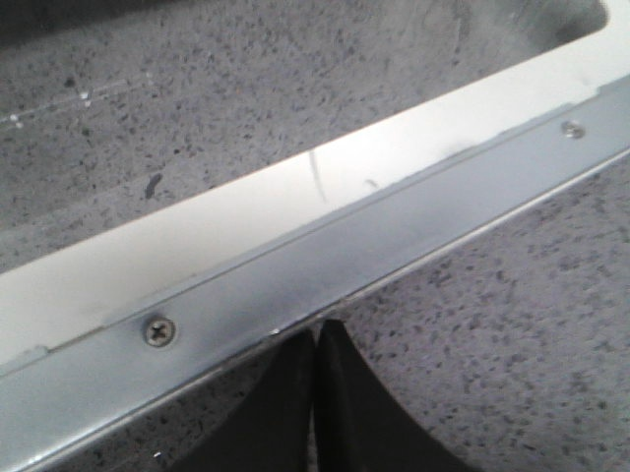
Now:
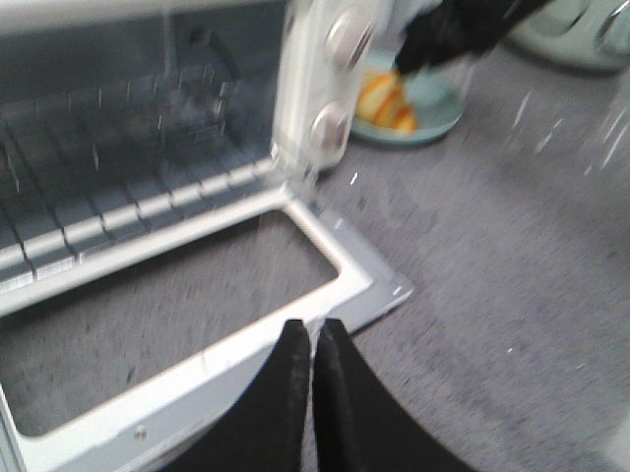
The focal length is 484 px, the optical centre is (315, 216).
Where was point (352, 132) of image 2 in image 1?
out of view
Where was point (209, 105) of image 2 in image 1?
out of view
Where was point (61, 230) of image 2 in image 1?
out of view
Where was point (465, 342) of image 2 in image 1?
out of view
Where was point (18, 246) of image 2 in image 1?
out of view
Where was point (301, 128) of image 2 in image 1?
out of view
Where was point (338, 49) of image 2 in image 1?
out of view
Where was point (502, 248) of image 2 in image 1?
out of view
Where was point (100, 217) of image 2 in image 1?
out of view
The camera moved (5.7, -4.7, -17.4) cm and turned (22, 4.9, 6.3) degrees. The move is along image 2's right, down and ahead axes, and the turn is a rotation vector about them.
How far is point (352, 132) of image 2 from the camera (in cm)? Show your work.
Same point in image 1: out of view, so can't triangulate
Depth by eye ≈ 55.6 cm
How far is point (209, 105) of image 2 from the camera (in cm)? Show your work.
Same point in image 1: out of view, so can't triangulate
Depth by eye ≈ 47.1 cm
